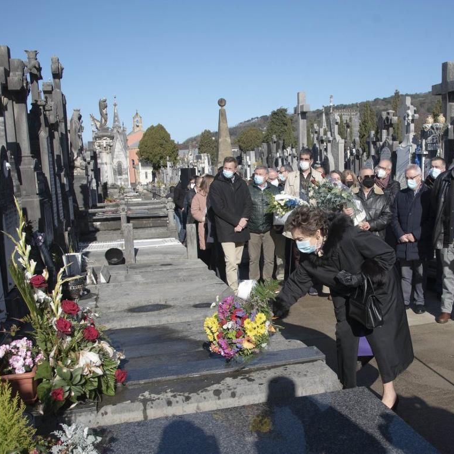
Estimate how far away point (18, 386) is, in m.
3.521
